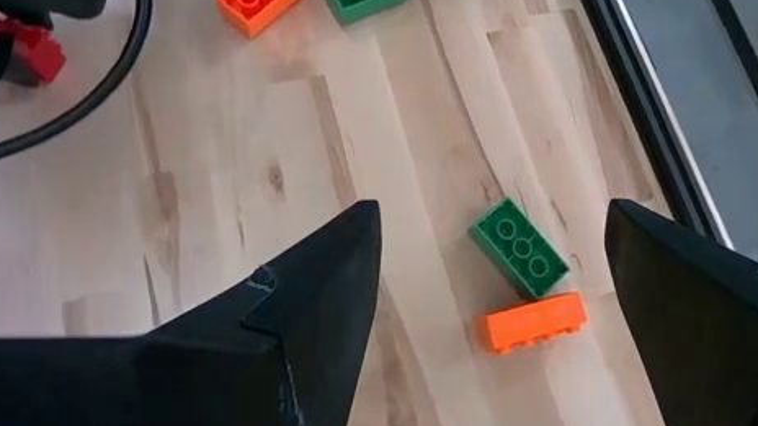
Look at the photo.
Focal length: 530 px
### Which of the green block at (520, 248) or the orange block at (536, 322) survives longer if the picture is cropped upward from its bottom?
the green block

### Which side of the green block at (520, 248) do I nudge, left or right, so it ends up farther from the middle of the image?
left

